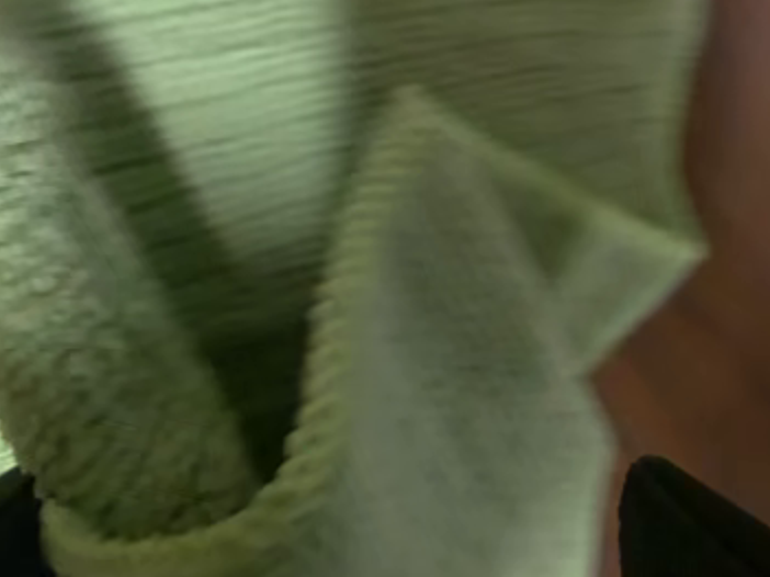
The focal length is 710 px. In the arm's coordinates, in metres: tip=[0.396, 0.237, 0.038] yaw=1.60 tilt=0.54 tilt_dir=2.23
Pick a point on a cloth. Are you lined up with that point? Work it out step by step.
Cloth: at (211, 229)
Going straight down, the gripper lands at: (246, 410)
Gap right in the image: about -0.006 m
Gap up in the image: about 0.034 m
Image right, in the arm's axes = (cos(yaw), sin(yaw)) = (cos(1.60), sin(1.60)) = (-0.029, 1.000)
Image up, in the arm's axes = (-sin(yaw), cos(yaw)) = (-1.000, -0.029)
Move = gap right * image right + gap up * image up = -0.006 * (-0.029, 1.000) + 0.034 * (-1.000, -0.029) = (-0.034, -0.007) m
New position = tip + move = (0.396, 0.237) + (-0.034, -0.007) = (0.362, 0.230) m
Distance to move = sqrt((-0.034)^2 + (-0.007)^2) = 0.035 m
Lined up (within 0.02 m)? 0.035 >= 0.02, so no
